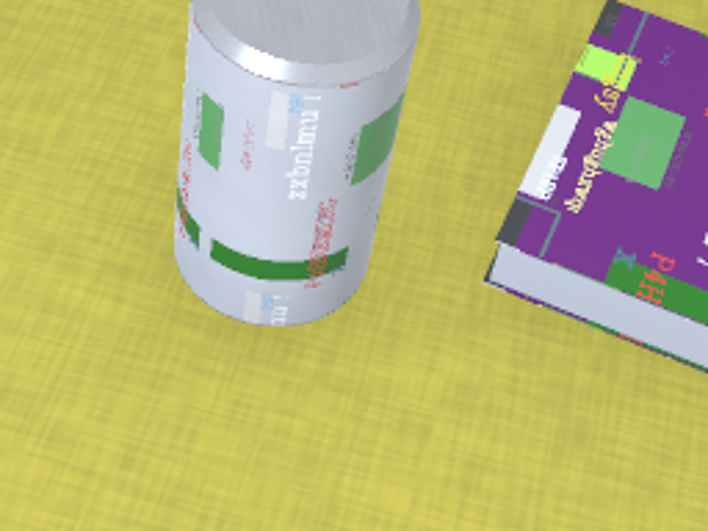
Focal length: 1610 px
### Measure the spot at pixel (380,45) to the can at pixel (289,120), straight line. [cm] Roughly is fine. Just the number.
3

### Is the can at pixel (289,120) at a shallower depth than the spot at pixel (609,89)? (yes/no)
yes

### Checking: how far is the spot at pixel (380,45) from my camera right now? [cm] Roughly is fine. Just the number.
45

